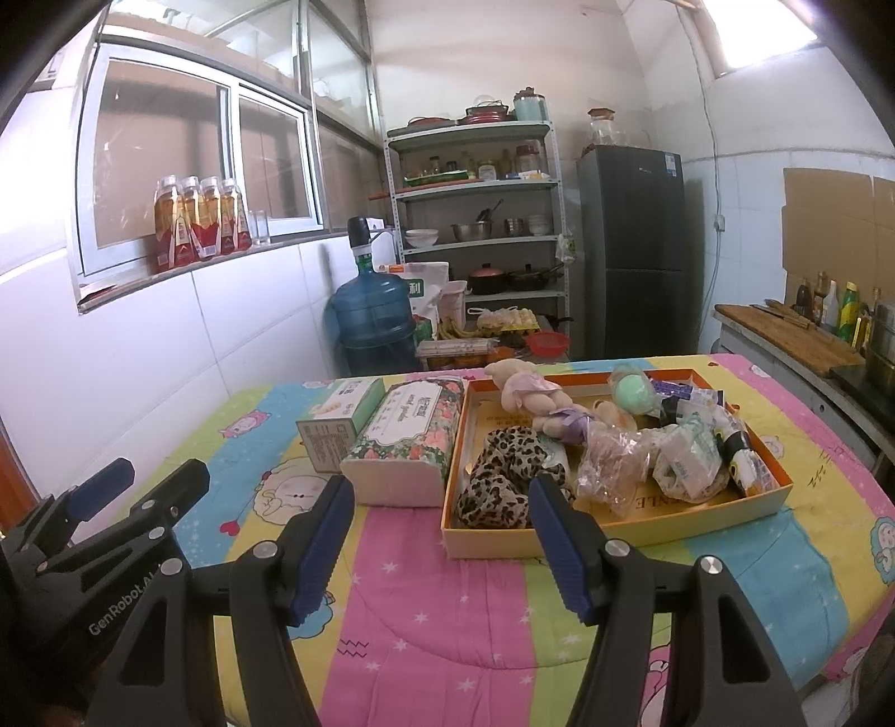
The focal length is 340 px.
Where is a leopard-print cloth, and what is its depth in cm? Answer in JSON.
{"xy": [495, 498], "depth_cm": 22.3}
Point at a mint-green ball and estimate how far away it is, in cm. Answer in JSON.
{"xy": [635, 395], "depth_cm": 28.6}
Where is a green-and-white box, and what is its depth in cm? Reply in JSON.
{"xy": [330, 425], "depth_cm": 30.8}
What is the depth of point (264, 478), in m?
0.34
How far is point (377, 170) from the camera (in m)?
1.98
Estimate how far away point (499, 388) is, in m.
0.41
